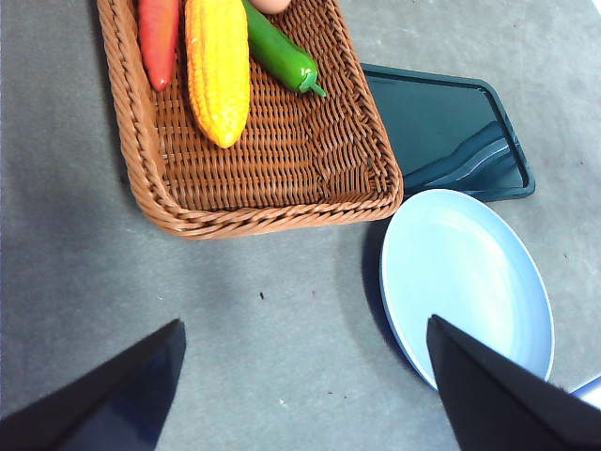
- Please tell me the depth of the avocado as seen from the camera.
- I can't find the avocado in this picture.
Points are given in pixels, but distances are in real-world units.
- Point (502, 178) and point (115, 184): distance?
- Around 41.9 cm, point to point.
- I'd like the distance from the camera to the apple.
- The camera can't see the apple from here.
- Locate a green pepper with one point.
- (279, 53)
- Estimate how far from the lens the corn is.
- 30.1 cm, roughly.
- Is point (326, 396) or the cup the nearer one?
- I can't find the cup in this picture.
